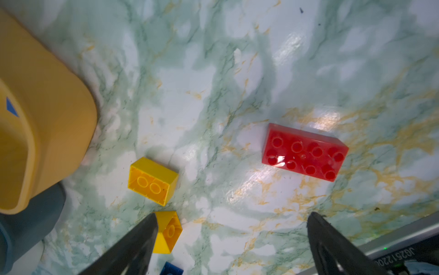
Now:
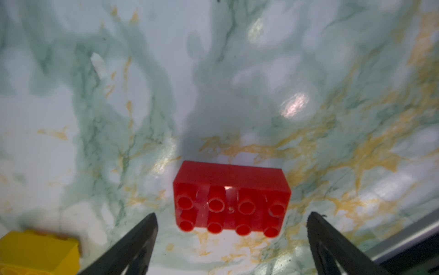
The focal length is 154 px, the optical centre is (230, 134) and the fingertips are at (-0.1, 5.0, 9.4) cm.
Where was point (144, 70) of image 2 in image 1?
[263, 60]
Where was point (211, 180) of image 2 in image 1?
[292, 133]
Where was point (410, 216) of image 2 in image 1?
out of view
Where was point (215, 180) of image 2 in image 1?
[295, 134]
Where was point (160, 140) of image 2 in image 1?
[258, 107]
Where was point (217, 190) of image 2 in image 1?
[298, 138]
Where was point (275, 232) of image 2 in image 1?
[332, 176]
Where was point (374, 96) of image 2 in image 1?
[417, 91]
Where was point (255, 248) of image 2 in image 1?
[304, 206]
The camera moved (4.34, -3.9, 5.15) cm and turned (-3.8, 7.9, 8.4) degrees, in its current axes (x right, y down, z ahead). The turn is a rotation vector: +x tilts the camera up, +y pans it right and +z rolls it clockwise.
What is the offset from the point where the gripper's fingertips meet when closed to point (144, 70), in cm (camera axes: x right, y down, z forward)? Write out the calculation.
Same point in image 1: (263, 60)
Lens distortion: small
Without the rotation = (263, 60) rotated by (3.8, -7.9, -8.4) degrees = (230, 46)
Disparity in x = 230 - 144 = 86 px
Pixels from centre = 230 - 230 = 0 px
Depth = (focal length × move right - pixels from centre × move ahead) / disparity = (154 × 4.34 - 0 × 5.15) / 86 = (668.36 - 0) / 86 = 668.36 / 86 = 7.8 cm
Right of the camera = (x - centre x) × depth / focal length = (144 - 230) × 7.8 / 154 = -4.4 cm
Down from the camera = (y - centre y) × depth / focal length = (70 - 134) × 7.8 / 154 = -3.2 cm
Offset = (right, down, depth) - fingertips = (-4.4, -3.2, 7.8) - (-0.1, 5.0, 9.4) = (-4.3, -8.2, -1.6) cm
Would the fingertips close on that exact spot? no
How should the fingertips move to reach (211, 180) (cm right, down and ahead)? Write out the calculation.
Same point in image 1: (292, 133)
Lens distortion: small
Without the rotation = (292, 133) rotated by (3.8, -7.9, -8.4) degrees = (267, 116)
Disparity in y = 116 - 180 = -64 px
Pixels from centre = 116 - 134 = -18 px
Depth = (focal length × move down - pixels from centre × move ahead) / disparity = (154 × (-3.9) - (-18) × 5.15) / (-64) = (-600.6 - (-92.7)) / (-64) = -507.9 / (-64) = 7.9 cm
Right of the camera ≈ -1.0 cm
Down from the camera ≈ 2.2 cm
Offset = (right, down, depth) - fingertips = (-1.0, 2.2, 7.9) - (-0.1, 5.0, 9.4) = (-0.9, -2.8, -1.5) cm
Would the fingertips close on that exact spot? no
